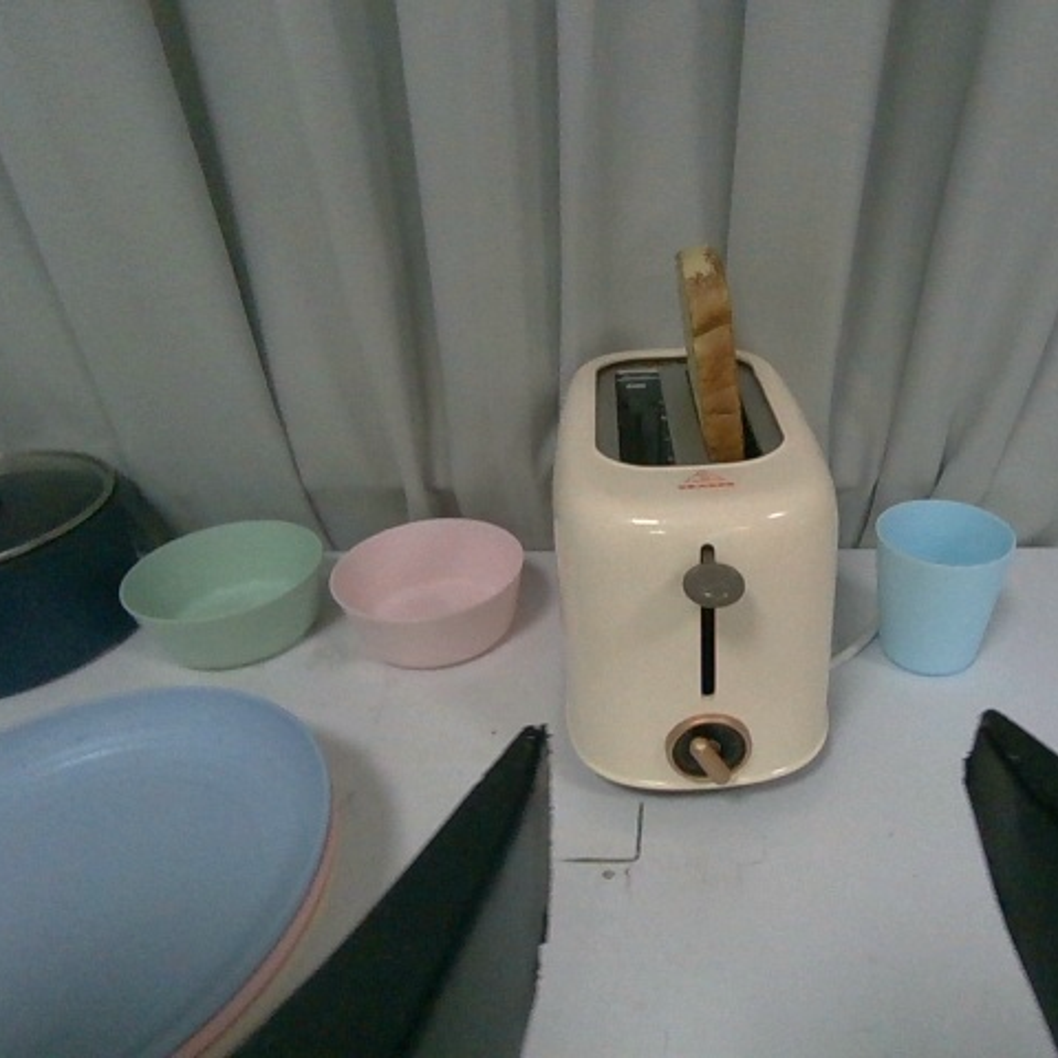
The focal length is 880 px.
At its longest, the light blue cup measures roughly 0.100 m.
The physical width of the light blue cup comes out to 0.065 m.
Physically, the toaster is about 0.188 m in length.
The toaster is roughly 0.120 m across.
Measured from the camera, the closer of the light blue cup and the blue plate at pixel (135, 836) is the blue plate.
